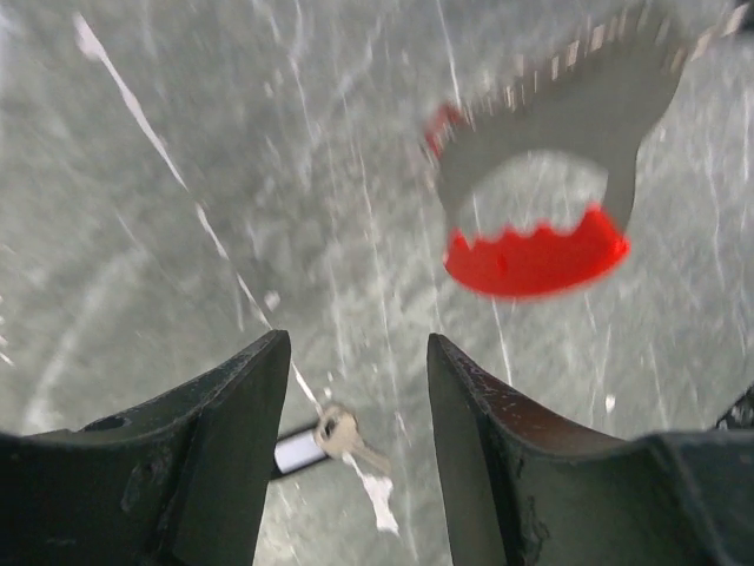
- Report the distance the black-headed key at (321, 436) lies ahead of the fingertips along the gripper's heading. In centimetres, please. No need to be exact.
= 2
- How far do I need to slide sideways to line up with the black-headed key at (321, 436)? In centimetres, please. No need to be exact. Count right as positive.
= -3
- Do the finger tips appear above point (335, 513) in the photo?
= yes
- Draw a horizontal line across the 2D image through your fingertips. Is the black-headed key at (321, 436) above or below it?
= below
